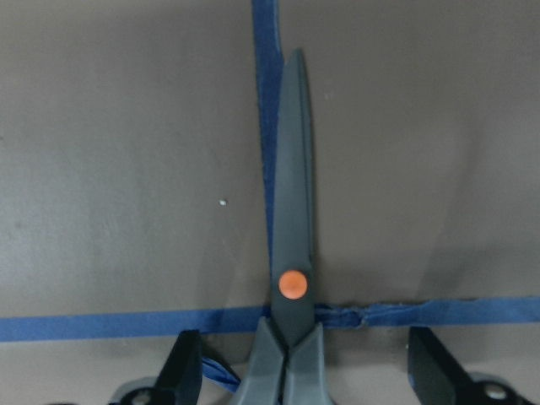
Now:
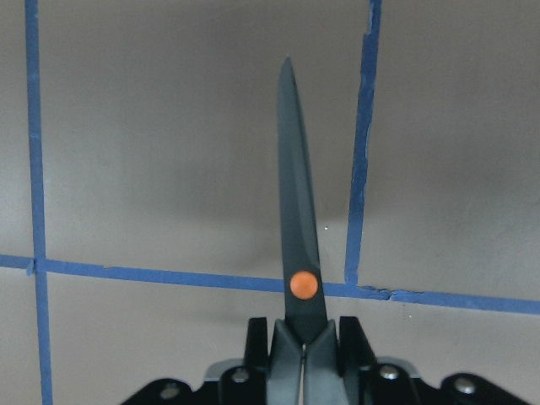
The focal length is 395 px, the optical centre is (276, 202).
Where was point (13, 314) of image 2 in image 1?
out of view
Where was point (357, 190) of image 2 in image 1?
[271, 120]
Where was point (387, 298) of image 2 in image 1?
[357, 322]
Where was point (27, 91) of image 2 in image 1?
out of view
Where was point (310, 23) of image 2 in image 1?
out of view
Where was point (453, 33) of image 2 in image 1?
out of view
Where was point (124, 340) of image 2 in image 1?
out of view
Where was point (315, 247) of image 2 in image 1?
moved
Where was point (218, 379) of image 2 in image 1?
on the gripper
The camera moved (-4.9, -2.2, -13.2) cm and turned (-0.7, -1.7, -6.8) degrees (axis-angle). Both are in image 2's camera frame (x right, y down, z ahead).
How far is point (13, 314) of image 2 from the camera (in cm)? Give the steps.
Same point in image 1: out of view, so can't triangulate
Estimated depth ≈ 31.7 cm
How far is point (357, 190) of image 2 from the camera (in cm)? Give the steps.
Same point in image 1: (271, 120)
Lens distortion: small
Corrected for the turn = (271, 120) rotated by (0.7, 1.7, 6.8) degrees = (293, 116)
Disparity in y = 116 − 190 = -74 px
Pixels from centre = 116 − 202 = -86 px
Depth = (focal length × move down − pixels from centre × move ahead) ÷ disparity = (395 × (-2.2) − (-86) × (-13.2)) ÷ (-74) = (-869 − 1135.2) ÷ (-74) = -2004.2 ÷ (-74) = 27.1 cm
